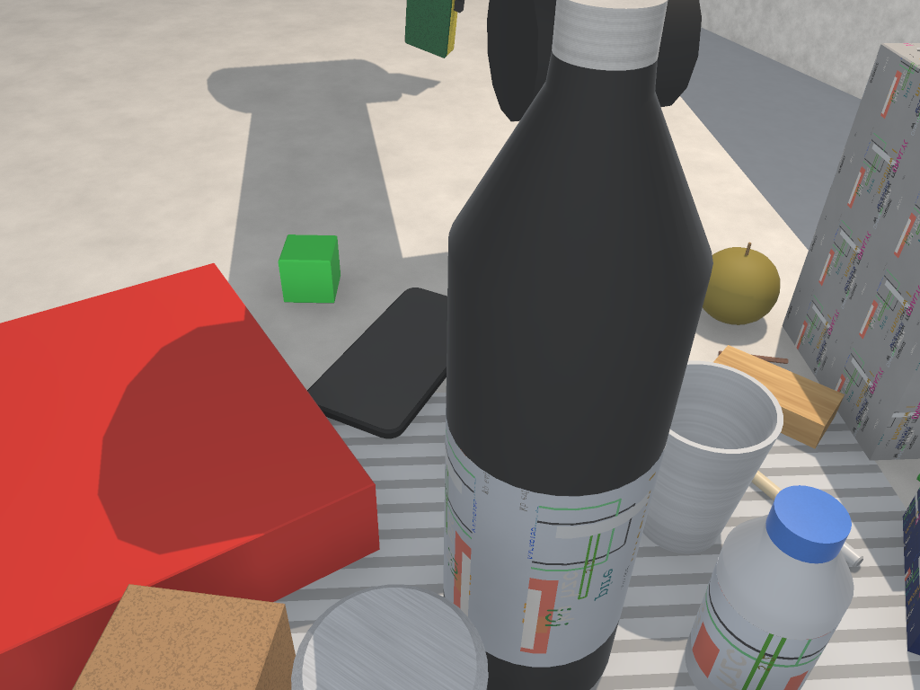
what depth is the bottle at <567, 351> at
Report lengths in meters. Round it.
approx. 0.23 m

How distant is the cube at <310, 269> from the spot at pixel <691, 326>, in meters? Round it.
approx. 0.41 m

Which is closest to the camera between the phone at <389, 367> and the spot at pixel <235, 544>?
the spot at pixel <235, 544>

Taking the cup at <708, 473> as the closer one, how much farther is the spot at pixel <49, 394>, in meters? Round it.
approx. 0.06 m

